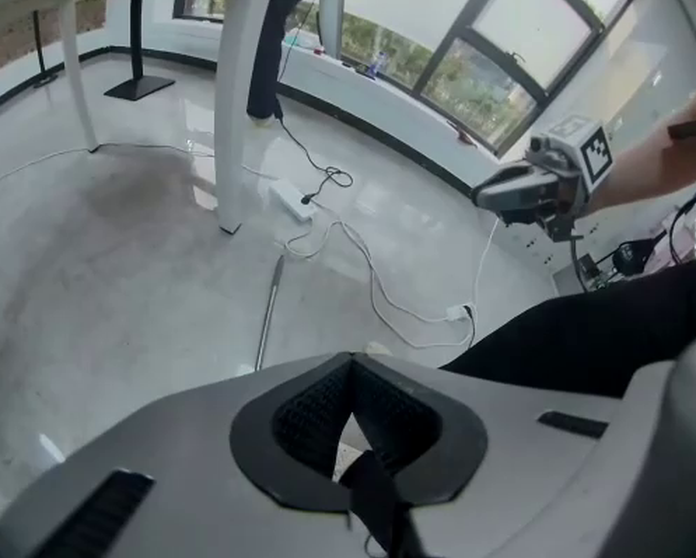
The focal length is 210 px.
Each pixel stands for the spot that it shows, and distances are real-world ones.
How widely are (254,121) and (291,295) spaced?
0.995 metres

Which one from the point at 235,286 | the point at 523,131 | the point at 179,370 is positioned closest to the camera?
the point at 179,370

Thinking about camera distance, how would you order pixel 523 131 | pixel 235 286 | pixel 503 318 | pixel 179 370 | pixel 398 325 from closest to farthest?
pixel 179 370
pixel 235 286
pixel 398 325
pixel 503 318
pixel 523 131

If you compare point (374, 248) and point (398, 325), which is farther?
point (374, 248)

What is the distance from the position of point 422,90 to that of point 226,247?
1679mm

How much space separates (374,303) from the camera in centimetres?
72.5

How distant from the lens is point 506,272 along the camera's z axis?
121.8 cm

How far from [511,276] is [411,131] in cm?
122.8

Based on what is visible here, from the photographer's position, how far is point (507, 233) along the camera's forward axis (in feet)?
4.151

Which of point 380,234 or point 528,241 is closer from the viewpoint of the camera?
point 380,234

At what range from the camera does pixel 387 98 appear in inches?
43.59

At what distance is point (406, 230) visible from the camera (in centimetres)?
98.3

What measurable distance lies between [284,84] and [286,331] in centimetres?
167.9

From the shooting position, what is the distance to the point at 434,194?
4.264 feet

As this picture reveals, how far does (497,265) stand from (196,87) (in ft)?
7.704

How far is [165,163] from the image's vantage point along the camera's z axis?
2.006 ft

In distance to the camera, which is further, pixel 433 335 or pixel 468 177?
pixel 468 177

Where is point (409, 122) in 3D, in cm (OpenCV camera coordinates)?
(43.5, -107.2, 120.4)

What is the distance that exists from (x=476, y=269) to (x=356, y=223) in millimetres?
738

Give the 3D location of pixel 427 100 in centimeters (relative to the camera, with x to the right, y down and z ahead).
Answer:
(60.7, -131.3, 119.8)

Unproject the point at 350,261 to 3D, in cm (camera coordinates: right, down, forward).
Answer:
(1.0, -6.3, 76.6)

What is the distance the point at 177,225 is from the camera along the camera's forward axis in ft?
1.813

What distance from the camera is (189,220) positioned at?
0.577 meters
